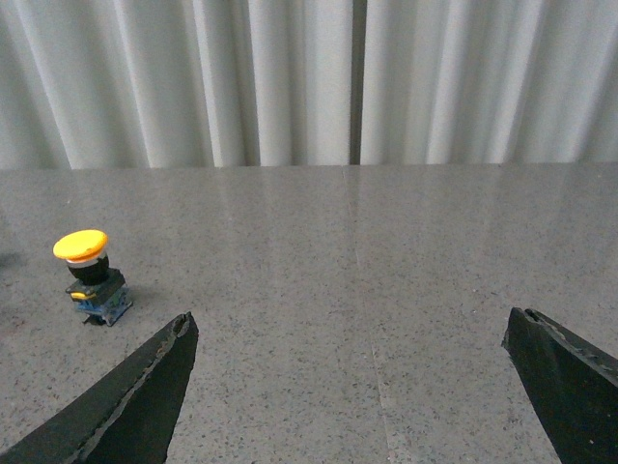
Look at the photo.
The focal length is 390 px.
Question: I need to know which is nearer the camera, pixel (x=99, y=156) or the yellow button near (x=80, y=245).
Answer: The yellow button near (x=80, y=245).

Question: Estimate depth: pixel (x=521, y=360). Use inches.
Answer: 3.7 inches.

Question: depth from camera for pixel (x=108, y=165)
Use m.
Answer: 0.707 meters.

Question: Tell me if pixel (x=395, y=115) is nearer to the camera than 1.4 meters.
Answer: Yes.

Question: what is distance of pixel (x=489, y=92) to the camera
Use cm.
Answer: 65.1 centimeters.

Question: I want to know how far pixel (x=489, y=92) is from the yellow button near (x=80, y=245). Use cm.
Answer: 65.1 centimeters.

